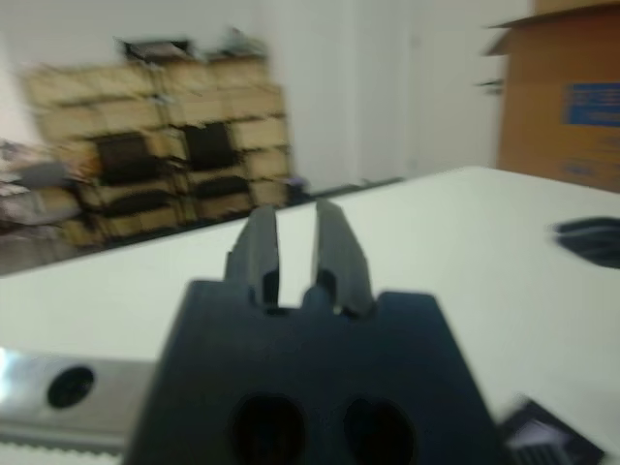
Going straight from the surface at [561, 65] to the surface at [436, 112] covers 1.01 metres.
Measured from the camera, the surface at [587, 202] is 0.56 metres away.
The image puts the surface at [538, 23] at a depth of 1.29 metres.
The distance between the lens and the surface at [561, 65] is 1.28 metres.
